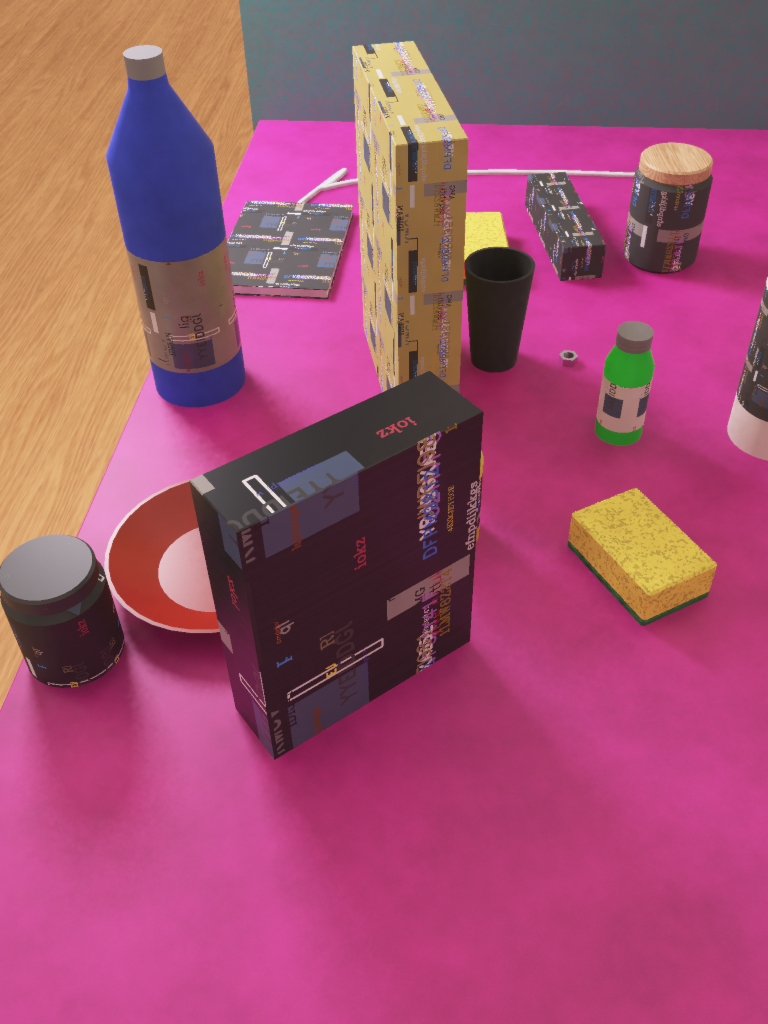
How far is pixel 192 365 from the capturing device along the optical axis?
0.938 metres

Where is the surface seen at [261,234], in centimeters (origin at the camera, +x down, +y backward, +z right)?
(-32.2, -118.6, -14.2)

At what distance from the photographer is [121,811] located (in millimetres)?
664

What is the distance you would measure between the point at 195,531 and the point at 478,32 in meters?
0.859

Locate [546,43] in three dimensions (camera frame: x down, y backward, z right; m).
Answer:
(-0.614, -1.341, 0.213)

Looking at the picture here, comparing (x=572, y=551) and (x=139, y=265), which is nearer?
(x=572, y=551)

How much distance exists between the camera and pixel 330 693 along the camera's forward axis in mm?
684

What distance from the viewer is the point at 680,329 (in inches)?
41.31

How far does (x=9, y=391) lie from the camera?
245.9 centimetres

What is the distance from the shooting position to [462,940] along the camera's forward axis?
598mm

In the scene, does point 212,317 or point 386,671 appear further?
point 212,317

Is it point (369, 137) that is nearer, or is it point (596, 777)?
point (596, 777)

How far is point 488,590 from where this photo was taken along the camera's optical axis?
2.611 ft

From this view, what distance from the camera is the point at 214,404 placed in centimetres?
97.4

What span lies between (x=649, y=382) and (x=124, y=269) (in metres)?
2.271

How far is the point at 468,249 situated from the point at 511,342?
0.615 ft

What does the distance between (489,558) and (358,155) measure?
387 millimetres

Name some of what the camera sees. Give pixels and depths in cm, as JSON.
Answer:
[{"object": "bottle", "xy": [626, 385], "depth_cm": 87.3}]
